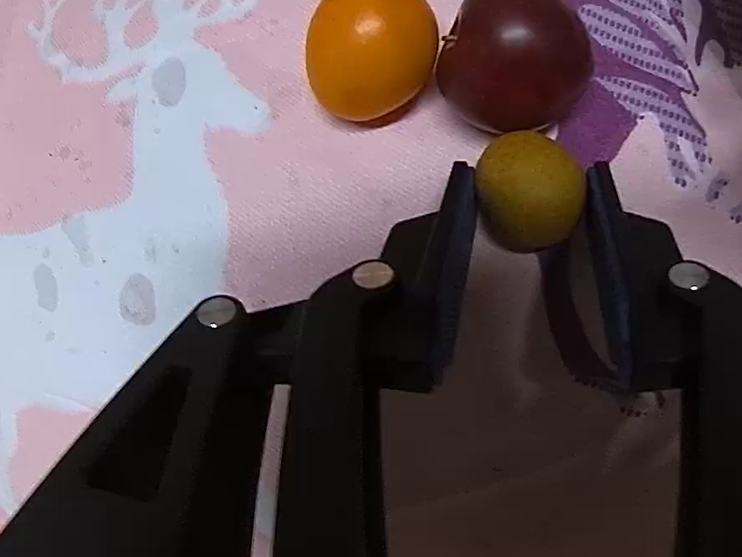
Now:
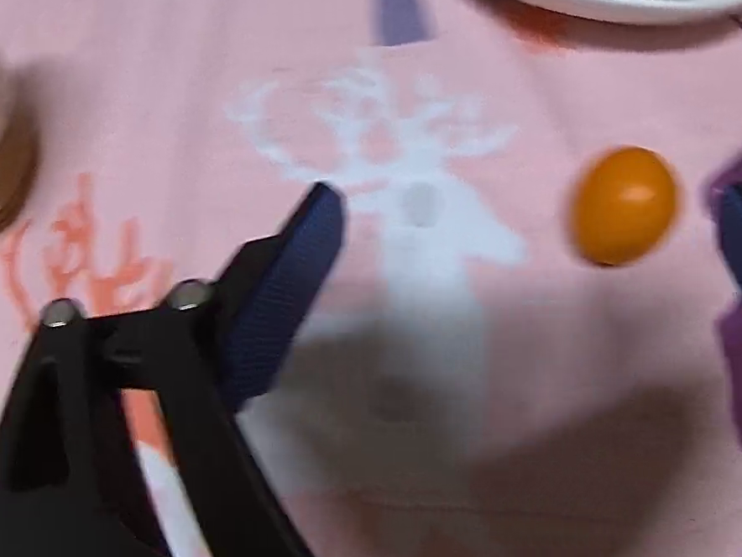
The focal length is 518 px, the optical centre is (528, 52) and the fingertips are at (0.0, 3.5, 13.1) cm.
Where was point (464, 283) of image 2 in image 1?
[203, 159]
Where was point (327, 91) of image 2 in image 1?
out of view
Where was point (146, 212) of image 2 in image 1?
out of view
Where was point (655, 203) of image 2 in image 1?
[385, 34]
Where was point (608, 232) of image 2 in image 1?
[342, 76]
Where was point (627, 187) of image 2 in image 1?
[356, 19]
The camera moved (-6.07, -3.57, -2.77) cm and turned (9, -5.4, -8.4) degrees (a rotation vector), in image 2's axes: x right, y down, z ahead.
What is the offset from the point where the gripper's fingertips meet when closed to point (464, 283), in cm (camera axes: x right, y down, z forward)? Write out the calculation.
Match in image 1: (203, 159)
Lens distortion: too large to triangulate
Depth by eye: about 14.8 cm
Right of the camera: about -2.0 cm
Down from the camera: about 7.1 cm
From the fingertips = (right, down, depth) - fingertips = (-2.0, 7.1, 14.8) - (0.0, 3.5, 13.1) = (-2.0, 3.6, 1.7) cm
Between the fingers? no
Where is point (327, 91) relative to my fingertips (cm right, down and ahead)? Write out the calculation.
Match in image 1: out of view, so can't triangulate
Depth by eye: about 18.7 cm
Right of the camera: about -7.7 cm
Down from the camera: about 1.5 cm
From the fingertips = (right, down, depth) - fingertips = (-7.7, 1.5, 18.7) - (0.0, 3.5, 13.1) = (-7.7, -2.0, 5.6) cm
Between the fingers? no
